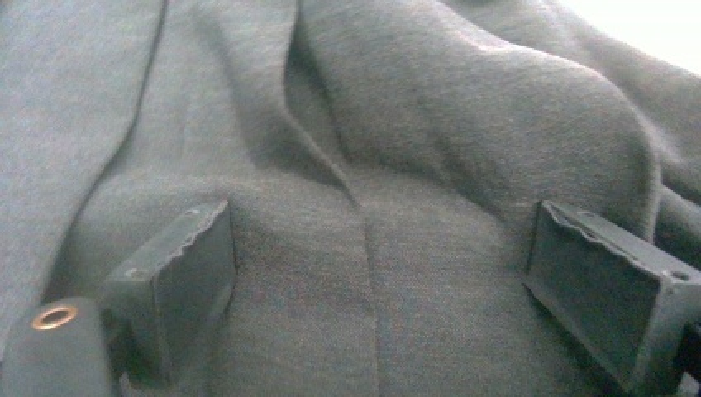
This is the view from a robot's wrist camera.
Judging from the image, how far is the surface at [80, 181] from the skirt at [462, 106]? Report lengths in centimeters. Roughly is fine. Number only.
11
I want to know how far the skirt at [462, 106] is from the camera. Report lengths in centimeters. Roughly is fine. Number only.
10
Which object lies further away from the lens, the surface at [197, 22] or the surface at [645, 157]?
surface at [197, 22]
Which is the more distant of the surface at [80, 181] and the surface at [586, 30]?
surface at [586, 30]
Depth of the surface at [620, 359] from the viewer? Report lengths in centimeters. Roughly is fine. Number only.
7
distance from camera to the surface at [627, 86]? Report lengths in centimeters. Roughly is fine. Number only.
11
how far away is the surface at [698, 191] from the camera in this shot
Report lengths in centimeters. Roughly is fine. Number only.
10
